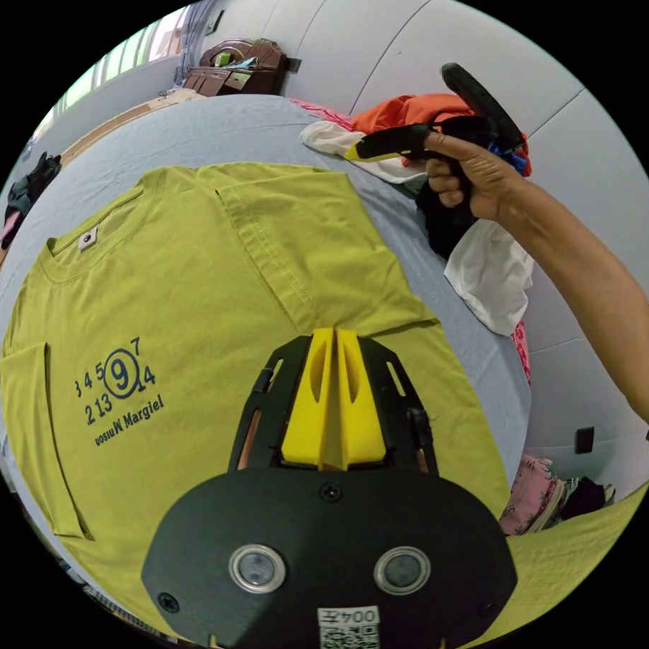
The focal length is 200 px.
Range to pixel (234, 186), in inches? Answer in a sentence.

Pixel (234, 186) has a depth from the camera of 9.3in.

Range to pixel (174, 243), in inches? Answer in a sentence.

Pixel (174, 243) has a depth from the camera of 7.5in.

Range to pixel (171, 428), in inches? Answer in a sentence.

Pixel (171, 428) has a depth from the camera of 5.4in.

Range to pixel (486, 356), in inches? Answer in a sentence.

Pixel (486, 356) has a depth from the camera of 11.7in.

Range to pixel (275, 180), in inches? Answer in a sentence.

Pixel (275, 180) has a depth from the camera of 10.3in.

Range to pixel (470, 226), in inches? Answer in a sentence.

Pixel (470, 226) has a depth from the camera of 11.3in.

